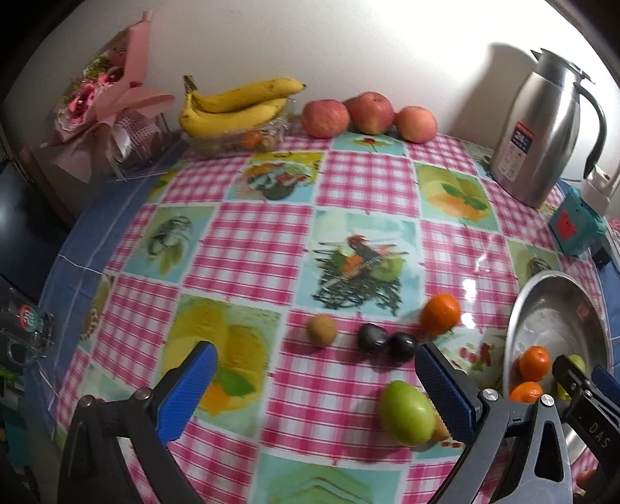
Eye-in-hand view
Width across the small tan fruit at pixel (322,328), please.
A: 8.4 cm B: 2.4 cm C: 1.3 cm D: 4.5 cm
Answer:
B: 2.4 cm
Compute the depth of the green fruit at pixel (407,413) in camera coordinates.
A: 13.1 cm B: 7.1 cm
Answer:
A: 13.1 cm
